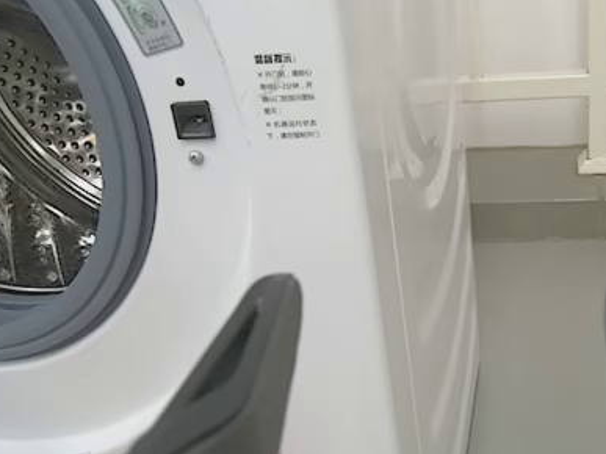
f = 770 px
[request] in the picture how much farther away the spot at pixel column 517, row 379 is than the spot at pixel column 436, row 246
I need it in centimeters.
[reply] About 27.8 cm
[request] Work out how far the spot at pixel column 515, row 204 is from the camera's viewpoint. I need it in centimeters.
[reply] About 117.3 cm
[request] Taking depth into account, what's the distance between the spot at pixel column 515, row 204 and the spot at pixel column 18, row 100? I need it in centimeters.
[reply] About 71.6 cm
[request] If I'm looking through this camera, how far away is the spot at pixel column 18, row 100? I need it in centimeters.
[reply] About 84.3 cm
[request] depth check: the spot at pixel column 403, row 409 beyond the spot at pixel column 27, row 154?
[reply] No
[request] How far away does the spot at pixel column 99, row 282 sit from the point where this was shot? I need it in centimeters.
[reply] About 51.4 cm
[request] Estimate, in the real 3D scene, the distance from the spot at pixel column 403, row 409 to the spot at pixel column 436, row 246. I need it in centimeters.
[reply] About 16.4 cm
